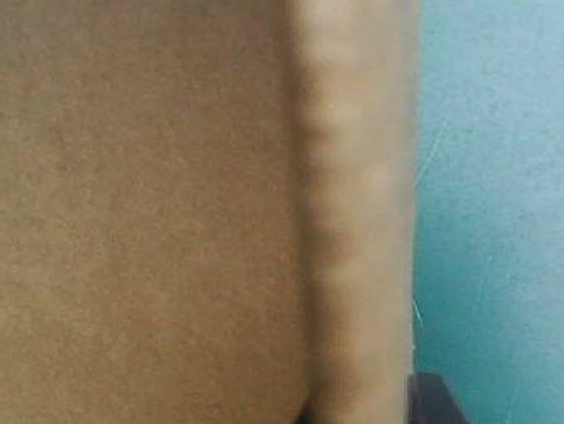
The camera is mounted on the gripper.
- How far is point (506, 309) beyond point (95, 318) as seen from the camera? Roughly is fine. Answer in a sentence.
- Depth-wise, point (506, 309) exceeds point (95, 318) by 0.14 meters.
